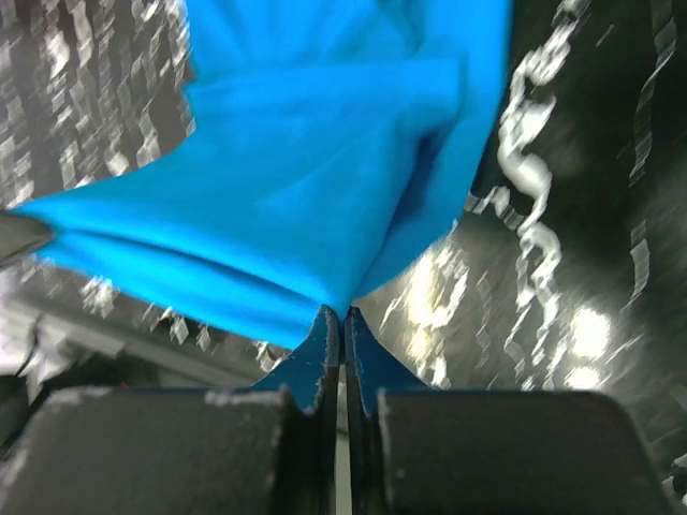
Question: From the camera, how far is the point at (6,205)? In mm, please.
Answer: Looks like 579 mm.

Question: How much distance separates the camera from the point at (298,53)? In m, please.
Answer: 0.282 m or so.

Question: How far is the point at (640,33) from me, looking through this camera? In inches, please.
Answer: 7.6 in.

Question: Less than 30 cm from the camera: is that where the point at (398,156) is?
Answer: yep

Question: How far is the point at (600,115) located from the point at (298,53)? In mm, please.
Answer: The distance is about 189 mm.

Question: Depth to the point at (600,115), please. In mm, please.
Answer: Close to 208 mm.

